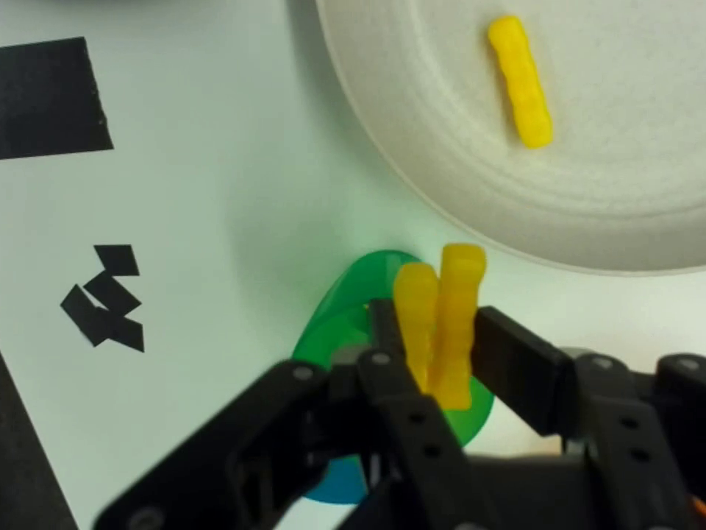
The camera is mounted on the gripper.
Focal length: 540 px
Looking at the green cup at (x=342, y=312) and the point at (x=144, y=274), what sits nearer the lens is the green cup at (x=342, y=312).
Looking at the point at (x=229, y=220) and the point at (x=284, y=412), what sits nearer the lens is the point at (x=284, y=412).
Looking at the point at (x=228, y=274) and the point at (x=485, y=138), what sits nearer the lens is the point at (x=485, y=138).
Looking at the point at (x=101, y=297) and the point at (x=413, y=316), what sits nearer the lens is the point at (x=413, y=316).
